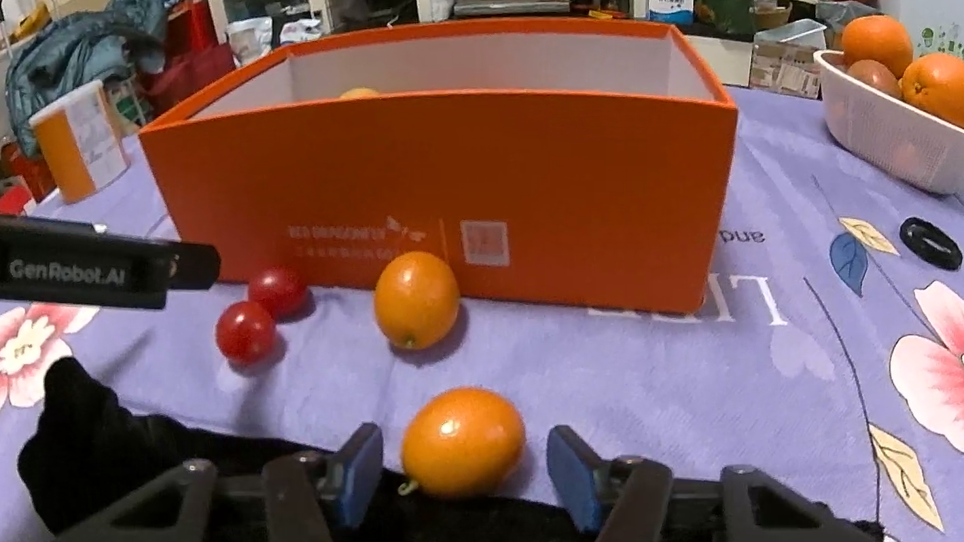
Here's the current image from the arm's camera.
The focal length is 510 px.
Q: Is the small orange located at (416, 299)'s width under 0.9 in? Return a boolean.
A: False
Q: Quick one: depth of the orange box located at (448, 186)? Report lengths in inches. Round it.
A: 8
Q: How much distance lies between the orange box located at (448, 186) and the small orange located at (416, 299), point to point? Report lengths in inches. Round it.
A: 2
